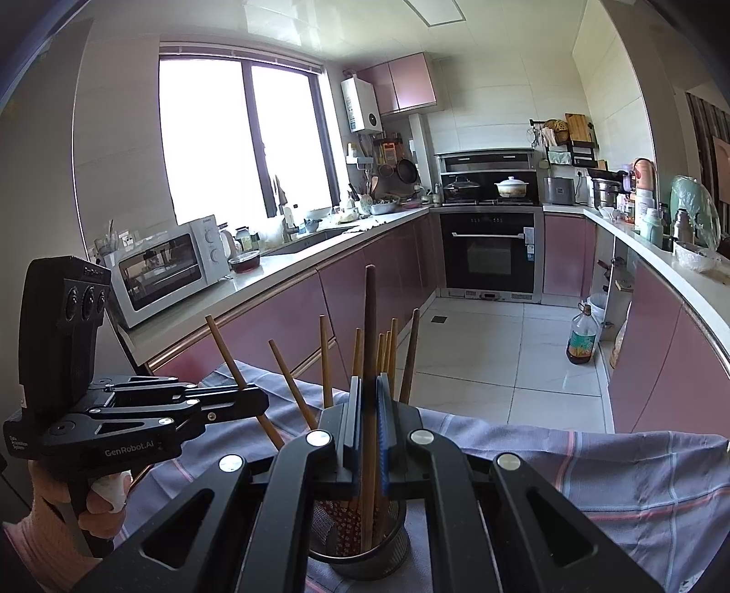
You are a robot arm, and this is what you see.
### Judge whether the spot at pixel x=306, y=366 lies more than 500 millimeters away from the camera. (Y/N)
Y

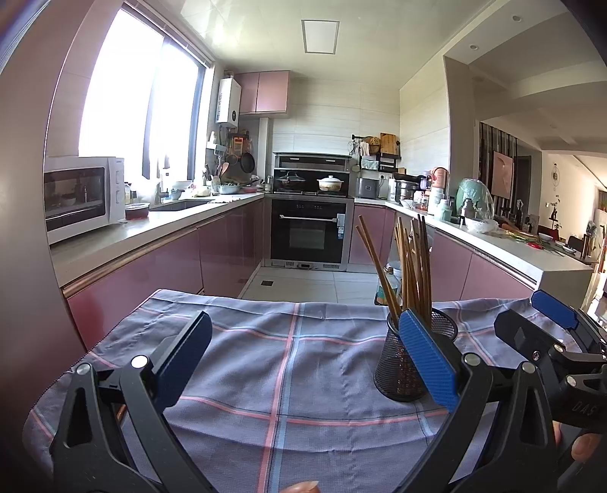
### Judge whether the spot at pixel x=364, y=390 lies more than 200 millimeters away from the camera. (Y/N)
Y

